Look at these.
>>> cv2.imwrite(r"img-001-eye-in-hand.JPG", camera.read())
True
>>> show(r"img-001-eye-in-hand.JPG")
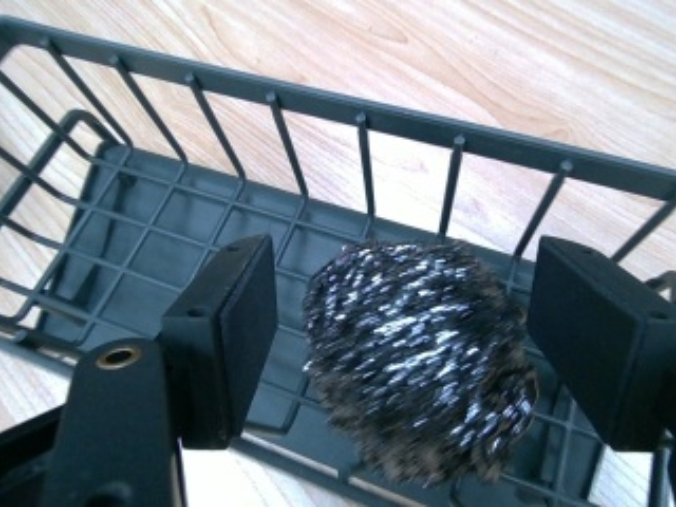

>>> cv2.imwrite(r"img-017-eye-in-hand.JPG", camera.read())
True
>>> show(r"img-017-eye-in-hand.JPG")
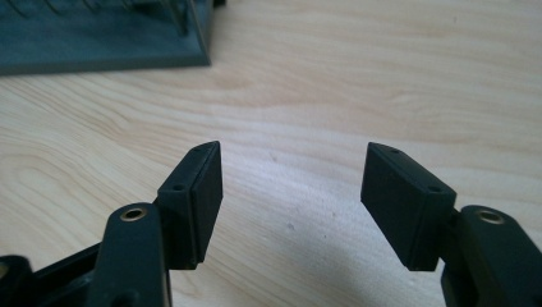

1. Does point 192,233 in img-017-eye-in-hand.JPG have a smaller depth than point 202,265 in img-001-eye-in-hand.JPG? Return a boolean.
True
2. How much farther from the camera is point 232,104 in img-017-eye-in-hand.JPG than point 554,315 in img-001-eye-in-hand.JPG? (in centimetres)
10.2
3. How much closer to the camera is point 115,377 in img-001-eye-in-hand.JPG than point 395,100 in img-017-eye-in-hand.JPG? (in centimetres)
11.5
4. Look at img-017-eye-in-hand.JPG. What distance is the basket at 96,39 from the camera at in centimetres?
22.4
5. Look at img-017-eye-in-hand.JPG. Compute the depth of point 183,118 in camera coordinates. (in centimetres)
18.9
